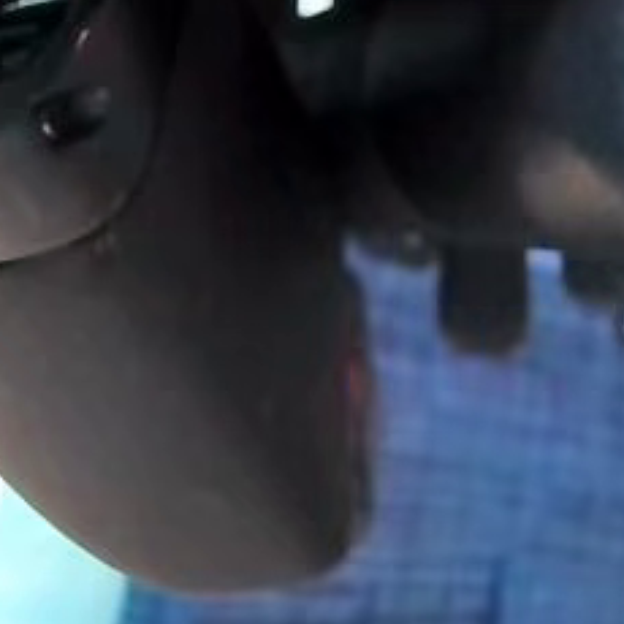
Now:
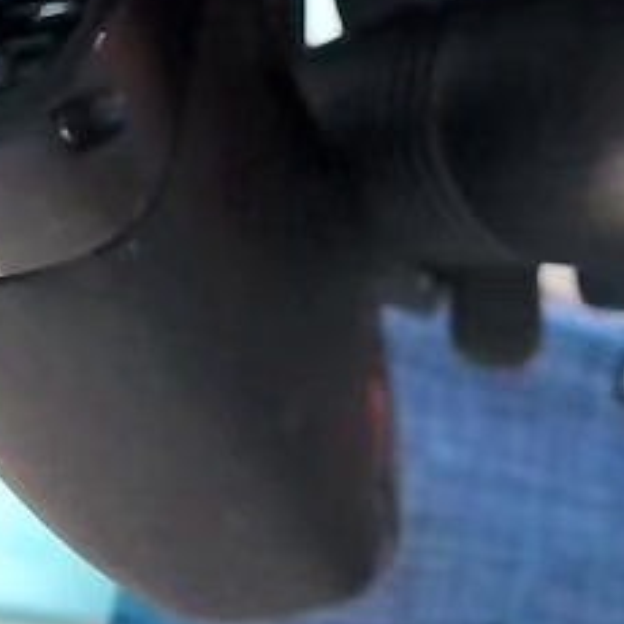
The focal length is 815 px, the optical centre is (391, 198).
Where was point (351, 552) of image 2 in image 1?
on the gripper
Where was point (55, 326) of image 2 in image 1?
on the gripper
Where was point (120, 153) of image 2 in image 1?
on the gripper
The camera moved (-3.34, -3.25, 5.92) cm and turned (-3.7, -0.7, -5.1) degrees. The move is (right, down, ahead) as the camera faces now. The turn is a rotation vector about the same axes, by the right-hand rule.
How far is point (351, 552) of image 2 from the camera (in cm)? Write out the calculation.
In image 1: it moves with the camera, so can't triangulate
Depth by eye ≈ 8.2 cm
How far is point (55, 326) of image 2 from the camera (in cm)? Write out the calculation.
In image 1: it moves with the camera, so can't triangulate
Depth by eye ≈ 6.0 cm
